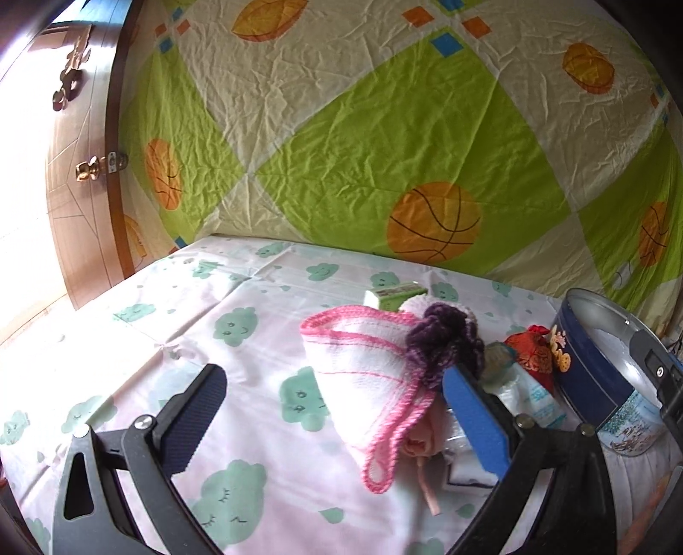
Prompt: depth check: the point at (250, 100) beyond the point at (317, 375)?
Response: Yes.

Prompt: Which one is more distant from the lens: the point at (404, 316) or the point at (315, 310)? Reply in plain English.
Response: The point at (315, 310), it's more distant.

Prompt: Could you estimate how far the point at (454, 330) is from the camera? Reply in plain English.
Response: About 15.5 centimetres.

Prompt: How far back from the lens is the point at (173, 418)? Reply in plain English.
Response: Looks like 6.6 centimetres.

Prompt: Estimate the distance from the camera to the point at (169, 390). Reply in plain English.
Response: Depth: 17.8 centimetres.

